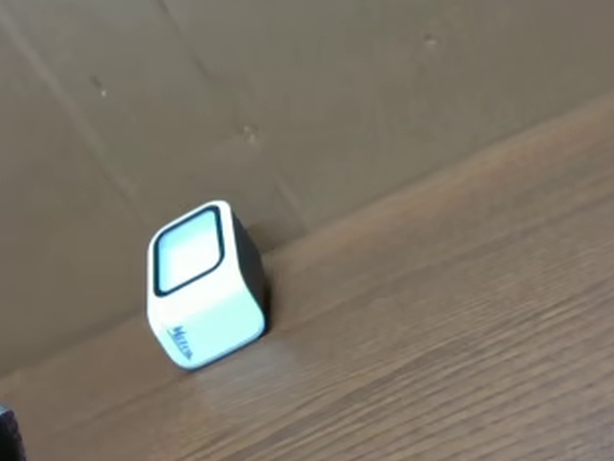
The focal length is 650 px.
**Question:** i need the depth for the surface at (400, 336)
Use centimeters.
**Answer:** ~44 centimeters

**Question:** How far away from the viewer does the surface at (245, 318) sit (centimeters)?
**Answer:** ~53 centimeters

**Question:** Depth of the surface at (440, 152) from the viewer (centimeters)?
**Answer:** ~62 centimeters

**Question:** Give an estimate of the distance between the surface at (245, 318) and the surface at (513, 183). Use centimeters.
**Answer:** ~25 centimeters

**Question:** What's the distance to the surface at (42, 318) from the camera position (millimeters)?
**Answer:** ~763 millimeters

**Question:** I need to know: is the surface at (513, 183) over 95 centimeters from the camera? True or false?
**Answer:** false

